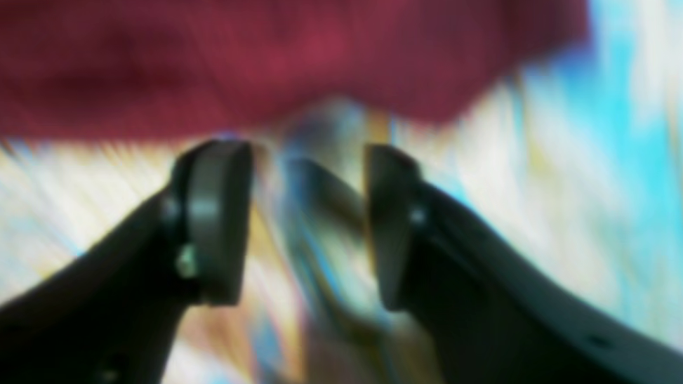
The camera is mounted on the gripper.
Q1. How far is the spot at pixel (323, 300) from me, looking through this camera? Give it in cm. A rough figure will do.
A1. 14

Q2. hey which is further back, the spot at pixel (528, 289) or the spot at pixel (61, 168)
A2. spot at pixel (61, 168)

Q3. I want to know how far the spot at pixel (528, 289) is from the spot at pixel (610, 173). Give it in cm. A rough figure will do.
A3. 6

Q4. Is the spot at pixel (487, 118) or the spot at pixel (17, 228) the nearer one?
A4. spot at pixel (487, 118)

Q5. Determine the distance from the spot at pixel (17, 228) to the spot at pixel (323, 300). Give it in cm. A rough figure will do.
A5. 17

Q6. The spot at pixel (610, 173) is how far from the camera? Give it in cm. A rough figure will do.
A6. 11

Q7. what is distance of the spot at pixel (283, 150) to the camera
Give it in cm. A rough figure will do.
A7. 14

Q8. Next, the distance between the spot at pixel (283, 150) and the spot at pixel (61, 168). Give it in cm. A rough figure will do.
A8. 12

